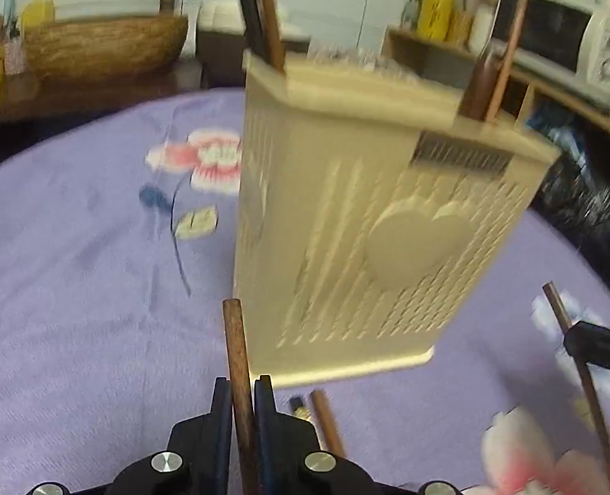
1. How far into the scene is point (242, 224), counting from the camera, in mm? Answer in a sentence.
The z-distance from the camera to point (242, 224) is 183 mm.
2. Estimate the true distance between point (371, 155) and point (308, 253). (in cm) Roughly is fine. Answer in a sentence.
Point (308, 253) lies at a distance from point (371, 155) of about 5 cm.
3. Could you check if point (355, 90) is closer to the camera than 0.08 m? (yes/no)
no
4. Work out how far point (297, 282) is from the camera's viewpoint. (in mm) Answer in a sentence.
The estimated depth of point (297, 282) from the camera is 158 mm.
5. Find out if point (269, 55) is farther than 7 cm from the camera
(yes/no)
yes
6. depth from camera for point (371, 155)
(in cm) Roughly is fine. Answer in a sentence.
The depth of point (371, 155) is 13 cm.
